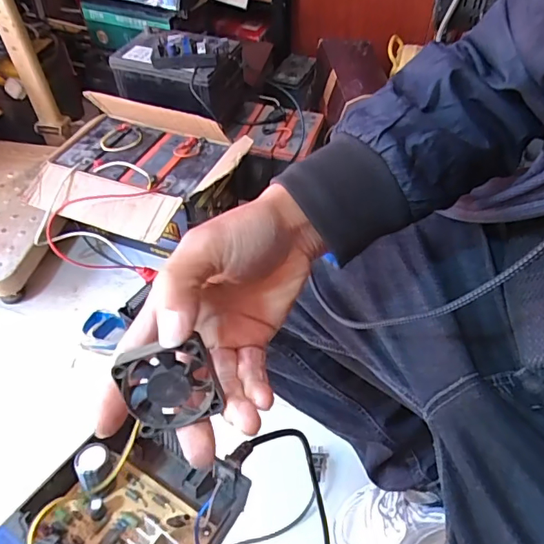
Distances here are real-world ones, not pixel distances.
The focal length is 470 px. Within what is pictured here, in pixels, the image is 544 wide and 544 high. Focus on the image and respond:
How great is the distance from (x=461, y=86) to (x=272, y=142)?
736 millimetres

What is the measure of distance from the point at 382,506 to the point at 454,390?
0.33 m

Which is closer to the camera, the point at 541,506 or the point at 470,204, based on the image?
the point at 541,506

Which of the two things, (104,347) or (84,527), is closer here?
(84,527)

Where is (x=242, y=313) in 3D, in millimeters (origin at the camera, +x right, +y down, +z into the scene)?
(-19, 26, 321)

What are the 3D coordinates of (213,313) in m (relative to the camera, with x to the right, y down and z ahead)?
(-0.037, 0.025, 0.317)

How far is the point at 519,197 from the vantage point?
31.5 cm

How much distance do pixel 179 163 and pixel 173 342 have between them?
0.73m

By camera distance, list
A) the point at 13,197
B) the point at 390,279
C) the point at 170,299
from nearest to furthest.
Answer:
the point at 170,299 → the point at 390,279 → the point at 13,197

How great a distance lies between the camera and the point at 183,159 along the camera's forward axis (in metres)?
0.94

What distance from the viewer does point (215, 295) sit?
0.31 meters

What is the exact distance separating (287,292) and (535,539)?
0.23m

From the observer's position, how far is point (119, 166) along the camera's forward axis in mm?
920

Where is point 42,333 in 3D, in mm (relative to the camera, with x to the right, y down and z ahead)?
(-428, 110, 937)

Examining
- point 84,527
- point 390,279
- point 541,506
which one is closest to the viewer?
point 84,527

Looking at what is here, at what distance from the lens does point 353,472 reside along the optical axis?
2.486 feet

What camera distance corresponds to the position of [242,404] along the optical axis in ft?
0.90

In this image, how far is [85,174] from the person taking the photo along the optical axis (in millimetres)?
914

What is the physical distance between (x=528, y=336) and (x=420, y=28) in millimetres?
1043

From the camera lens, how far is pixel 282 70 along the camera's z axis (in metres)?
1.32

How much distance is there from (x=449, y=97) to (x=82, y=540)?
14.32 inches

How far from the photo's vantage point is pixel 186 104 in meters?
1.02

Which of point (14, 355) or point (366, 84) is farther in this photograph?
point (366, 84)
